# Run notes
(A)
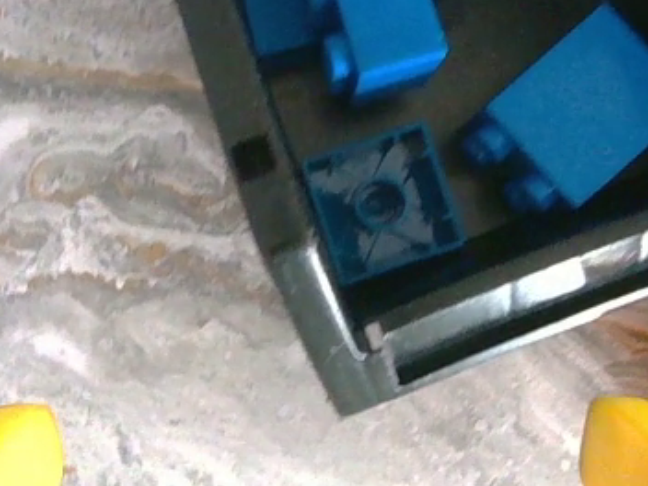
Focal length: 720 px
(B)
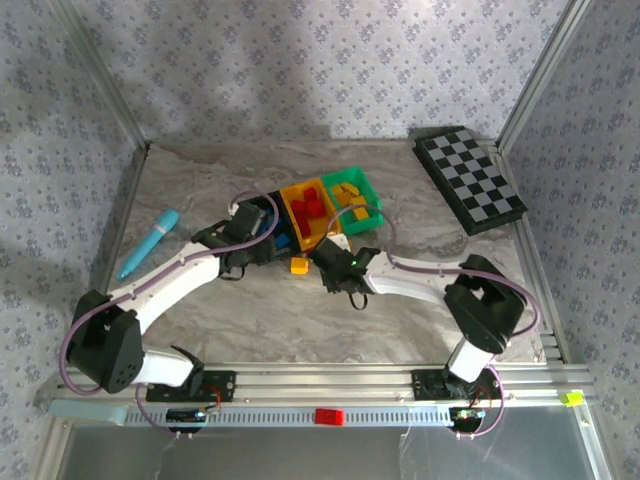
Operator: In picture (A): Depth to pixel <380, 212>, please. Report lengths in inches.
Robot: Around 7.0in.
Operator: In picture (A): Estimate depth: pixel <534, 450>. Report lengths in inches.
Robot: About 7.9in from the camera.
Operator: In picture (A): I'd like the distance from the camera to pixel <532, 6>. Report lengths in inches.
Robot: Somewhere near 7.8in.
